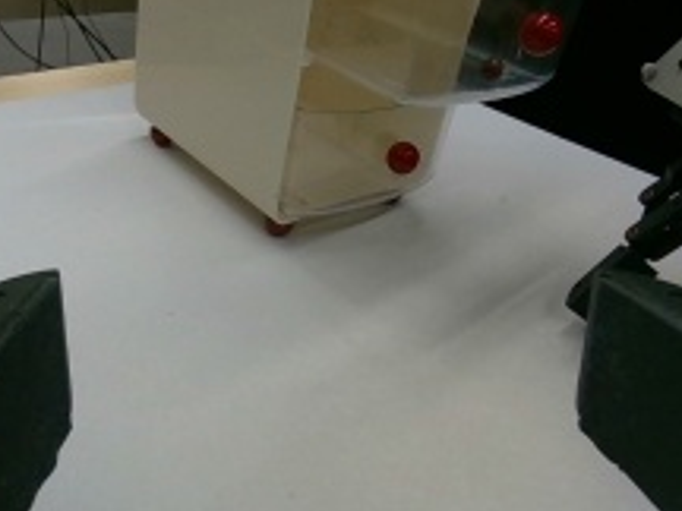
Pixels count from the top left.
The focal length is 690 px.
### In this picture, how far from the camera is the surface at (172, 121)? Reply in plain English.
About 40.8 centimetres.

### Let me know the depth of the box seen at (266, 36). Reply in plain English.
32.7 centimetres, roughly.

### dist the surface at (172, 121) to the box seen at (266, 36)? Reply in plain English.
Around 10.7 centimetres.

